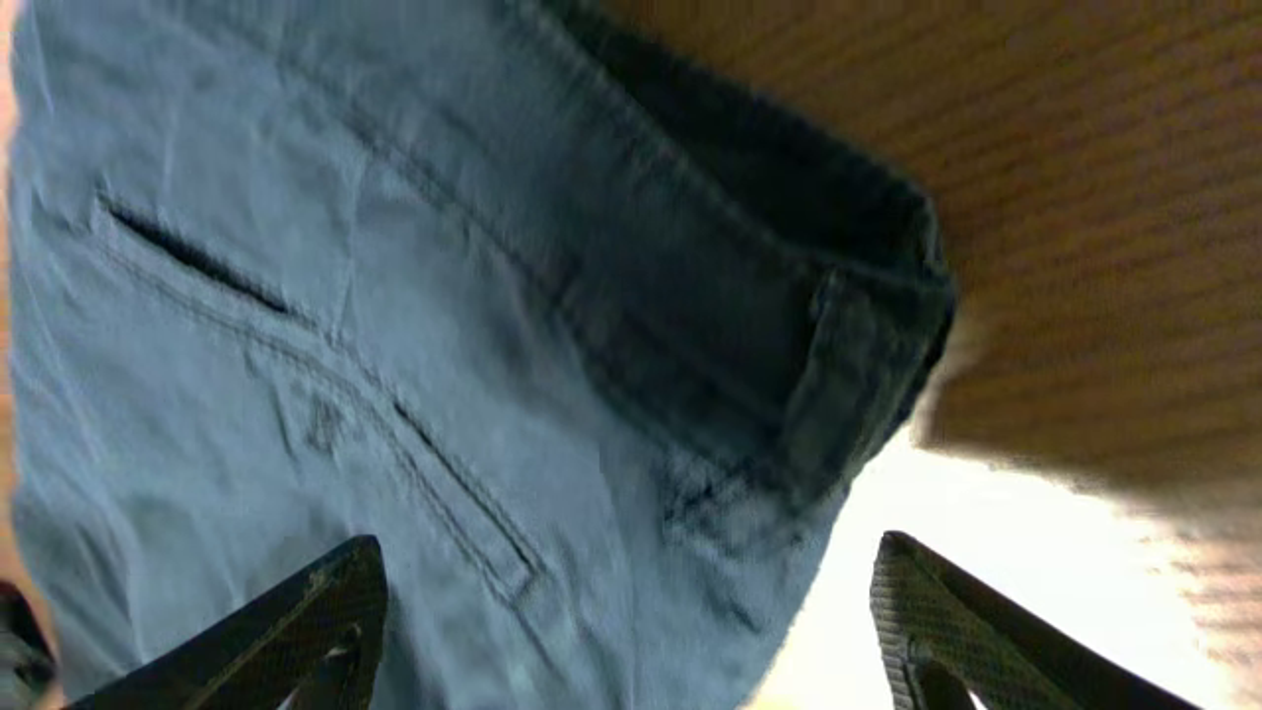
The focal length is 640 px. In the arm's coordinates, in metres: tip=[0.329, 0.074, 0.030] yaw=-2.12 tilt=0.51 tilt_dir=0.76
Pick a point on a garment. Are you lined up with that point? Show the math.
Garment: at (476, 298)
Where the gripper would land: (725, 468)
Offset right in the image ~ -0.039 m
Offset up in the image ~ 0.036 m
Image right, in the arm's axes = (cos(yaw), sin(yaw)) = (cos(-2.12), sin(-2.12)) = (-0.522, -0.853)
Image up, in the arm's axes = (-sin(yaw), cos(yaw)) = (0.853, -0.522)
Move = offset right * image right + offset up * image up = -0.039 * (-0.522, -0.853) + 0.036 * (0.853, -0.522) = (0.051, 0.014) m
Goal = tip + move = (0.329, 0.074) + (0.051, 0.014) = (0.380, 0.088) m
Distance to move = sqrt(0.051**2 + 0.014**2) = 0.053 m
Lined up (within 0.02 m)? 0.053 >= 0.02, so no
